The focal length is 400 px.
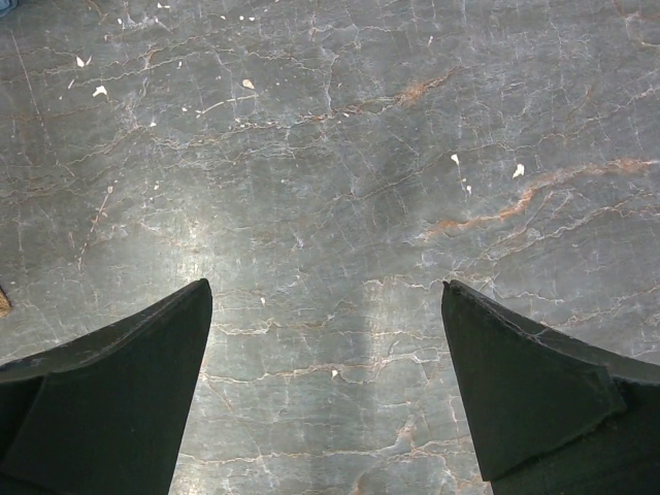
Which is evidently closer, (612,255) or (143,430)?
(143,430)

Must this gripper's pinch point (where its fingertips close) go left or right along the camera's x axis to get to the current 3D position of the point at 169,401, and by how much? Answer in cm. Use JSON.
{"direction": "left", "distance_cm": 4.3}

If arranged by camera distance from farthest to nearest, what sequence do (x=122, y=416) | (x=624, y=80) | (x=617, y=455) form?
(x=624, y=80) > (x=122, y=416) > (x=617, y=455)

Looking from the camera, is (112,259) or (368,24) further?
(112,259)

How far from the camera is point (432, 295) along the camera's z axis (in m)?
0.306

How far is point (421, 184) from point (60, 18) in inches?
11.48

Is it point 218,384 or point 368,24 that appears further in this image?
point 218,384

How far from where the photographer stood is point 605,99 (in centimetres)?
28.6

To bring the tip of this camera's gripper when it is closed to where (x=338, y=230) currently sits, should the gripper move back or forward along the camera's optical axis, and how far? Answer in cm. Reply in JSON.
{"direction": "forward", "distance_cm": 15.3}

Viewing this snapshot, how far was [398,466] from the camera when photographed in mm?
321

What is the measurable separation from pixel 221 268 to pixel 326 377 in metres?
0.118

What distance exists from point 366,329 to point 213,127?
0.191m

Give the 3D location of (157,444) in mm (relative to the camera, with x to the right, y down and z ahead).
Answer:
(-45, 51, 104)

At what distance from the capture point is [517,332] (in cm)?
9.6

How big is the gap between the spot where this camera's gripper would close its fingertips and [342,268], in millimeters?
157

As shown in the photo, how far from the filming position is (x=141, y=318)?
107mm

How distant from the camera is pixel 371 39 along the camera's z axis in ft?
0.942

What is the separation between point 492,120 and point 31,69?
34.3cm

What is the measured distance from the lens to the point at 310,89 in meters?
0.292

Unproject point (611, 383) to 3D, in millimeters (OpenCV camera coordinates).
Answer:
(44, 21, 62)

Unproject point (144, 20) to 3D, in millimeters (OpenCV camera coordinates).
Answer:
(-135, -167, 291)

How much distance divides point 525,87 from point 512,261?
0.126m

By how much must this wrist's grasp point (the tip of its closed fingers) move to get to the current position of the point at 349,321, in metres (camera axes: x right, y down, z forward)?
(0.017, 0.039, 0.160)

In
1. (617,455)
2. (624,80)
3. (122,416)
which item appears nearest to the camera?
(617,455)

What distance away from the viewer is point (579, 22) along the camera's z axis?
0.921ft

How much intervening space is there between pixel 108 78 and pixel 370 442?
34.4 centimetres

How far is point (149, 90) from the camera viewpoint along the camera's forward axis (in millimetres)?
296
